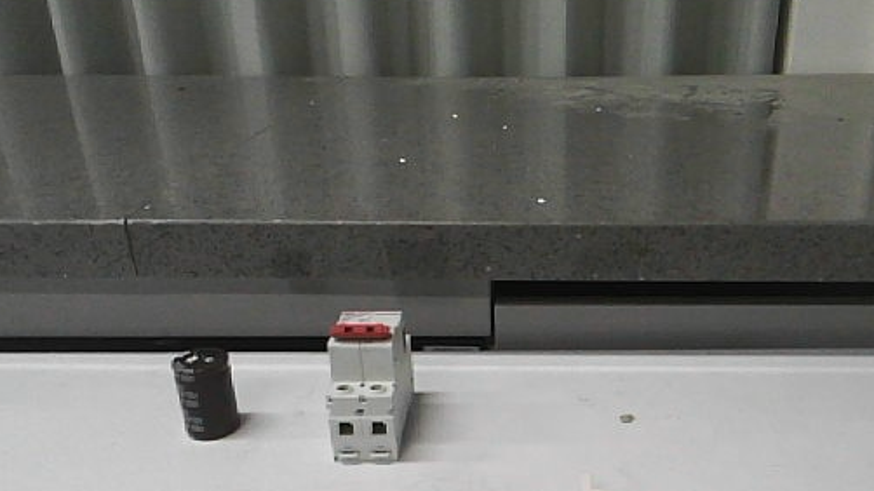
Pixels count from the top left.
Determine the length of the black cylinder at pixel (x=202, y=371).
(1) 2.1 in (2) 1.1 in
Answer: 1
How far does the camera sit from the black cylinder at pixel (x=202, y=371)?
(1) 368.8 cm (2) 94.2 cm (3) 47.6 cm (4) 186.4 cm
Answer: 3
